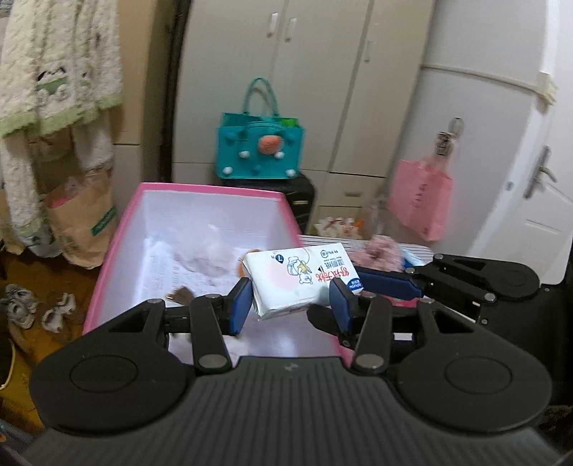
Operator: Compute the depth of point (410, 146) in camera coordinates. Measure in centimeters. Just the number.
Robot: 119.1
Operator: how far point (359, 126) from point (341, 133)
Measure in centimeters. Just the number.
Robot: 9.4
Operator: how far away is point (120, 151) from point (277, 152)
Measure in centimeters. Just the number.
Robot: 73.5
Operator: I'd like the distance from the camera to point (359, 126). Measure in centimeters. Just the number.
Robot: 115.4
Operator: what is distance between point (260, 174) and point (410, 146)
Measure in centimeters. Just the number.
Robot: 76.8
